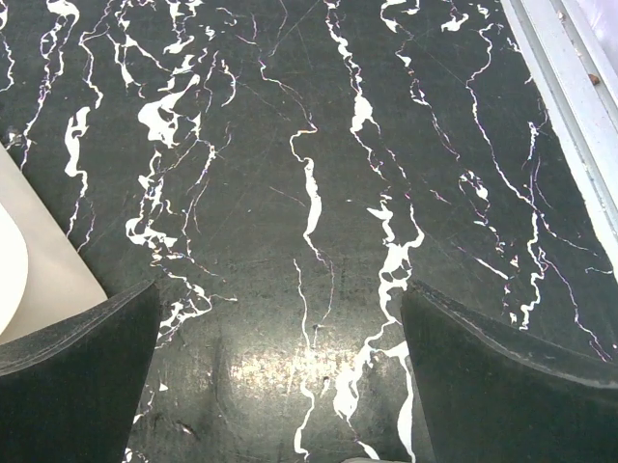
camera distance difference pixel (51, 207) vs pixel (518, 396): 155 mm
Euclidean pixel (51, 207)–the aluminium rail near (608, 193): 319 mm
camera range to pixel (597, 254): 223 mm
depth of pixel (14, 124): 256 mm
pixel (518, 396) / pixel (229, 206) distance: 181 mm
distant one of pixel (575, 383), the aluminium rail near (608, 193): The aluminium rail near (608, 193)
